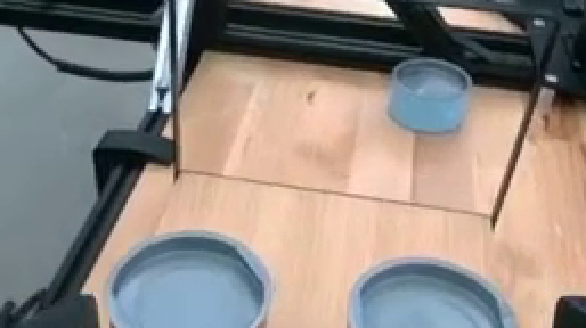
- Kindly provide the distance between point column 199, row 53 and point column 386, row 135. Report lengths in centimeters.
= 19.5
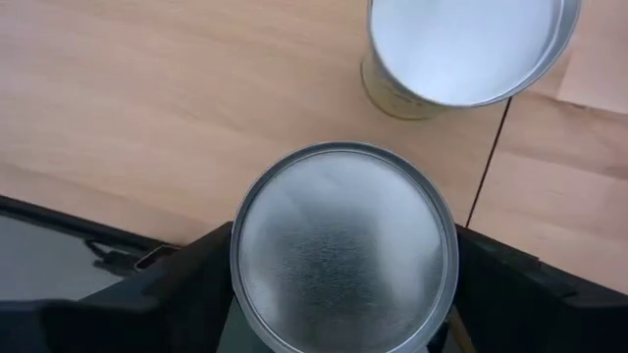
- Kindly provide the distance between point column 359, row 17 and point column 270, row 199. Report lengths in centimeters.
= 16.8
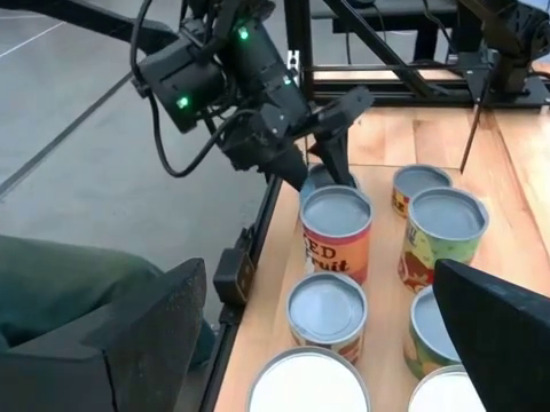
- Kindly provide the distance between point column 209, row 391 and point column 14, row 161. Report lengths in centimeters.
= 242.1
